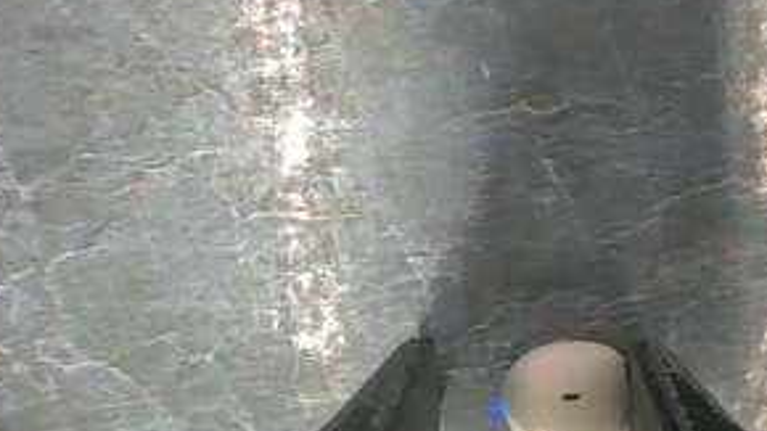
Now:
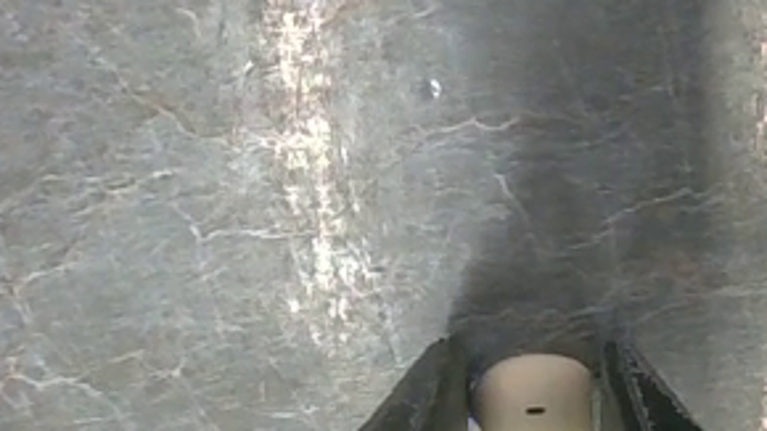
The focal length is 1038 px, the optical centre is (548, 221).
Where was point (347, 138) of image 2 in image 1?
[395, 120]
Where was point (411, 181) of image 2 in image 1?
[457, 164]
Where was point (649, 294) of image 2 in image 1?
[693, 283]
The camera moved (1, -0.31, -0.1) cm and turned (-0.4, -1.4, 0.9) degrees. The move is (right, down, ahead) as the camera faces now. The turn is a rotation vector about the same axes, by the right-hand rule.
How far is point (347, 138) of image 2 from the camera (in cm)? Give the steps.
In image 1: (395, 120)
Lens distortion: small
With the camera's turn undone = (395, 120) rotated by (0.4, 1.4, -0.9) degrees = (419, 115)
Parallax in x = 419 − 347 = 72 px
Pixels from centre = 419 − 548 = -129 px
Depth = (focal length × move right − pixels from centre × move ahead) / parallax = (1038 × 1 − (-129) × (-0.1)) / 72 = (1038 − 12.9) / 72 = 1025.1 / 72 = 14.2 cm
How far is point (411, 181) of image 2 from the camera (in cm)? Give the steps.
In image 1: (457, 164)
Lens distortion: small
With the camera's turn undone = (457, 164) rotated by (0.4, 1.4, -0.9) degrees = (482, 158)
Parallax in x = 482 − 411 = 71 px
Pixels from centre = 482 − 548 = -66 px
Depth = (focal length × move right − pixels from centre × move ahead) / parallax = (1038 × 1 − (-66) × (-0.1)) / 71 = (1038 − 6.6) / 71 = 1031.4 / 71 = 14.5 cm
